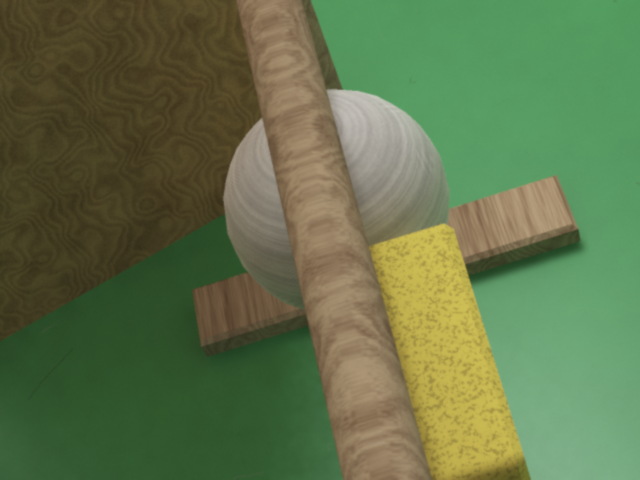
Tell me if pixel (531,343) is nearer to the camera than 90 centimeters.
Answer:
yes
distance camera pixel (376,250)
Use cm.
Answer:
36 centimeters
Checking: how far is pixel (531,343) from pixel (367,445)? Use cm.
Answer:
26 centimeters
Which is further off, pixel (232,343) or pixel (367,445)?
Answer:
pixel (232,343)
Camera-to-pixel (122,69) range? Use cm.
Answer:
54 centimeters
camera to pixel (70,68) distance pls
Use cm.
Answer:
53 centimeters
Please give distance of pixel (122,69) from pixel (70,68). Use cm.
Answer:
2 centimeters
Depth estimate for pixel (437,136), please. Use cm.
Answer:
61 centimeters
